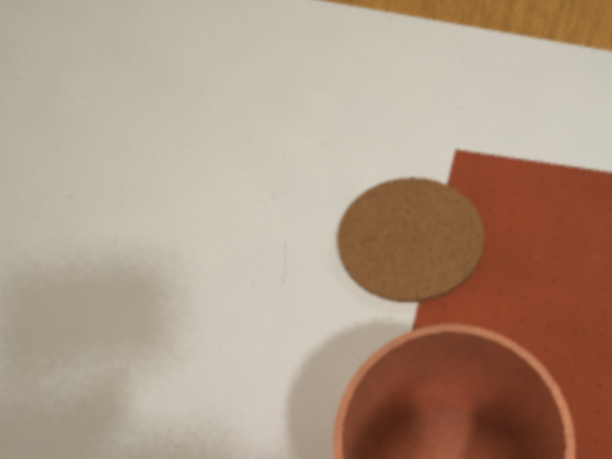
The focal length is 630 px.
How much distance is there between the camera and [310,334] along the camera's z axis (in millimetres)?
342

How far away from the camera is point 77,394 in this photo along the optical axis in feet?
1.14

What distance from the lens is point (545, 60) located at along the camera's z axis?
43.2 centimetres

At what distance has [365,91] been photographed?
0.44 m

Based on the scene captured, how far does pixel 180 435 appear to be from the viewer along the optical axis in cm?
32.4

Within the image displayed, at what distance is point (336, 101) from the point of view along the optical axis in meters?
0.44

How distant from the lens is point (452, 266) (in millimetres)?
345

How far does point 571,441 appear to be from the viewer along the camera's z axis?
20.0 centimetres

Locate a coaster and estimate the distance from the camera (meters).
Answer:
(411, 239), 0.360 meters
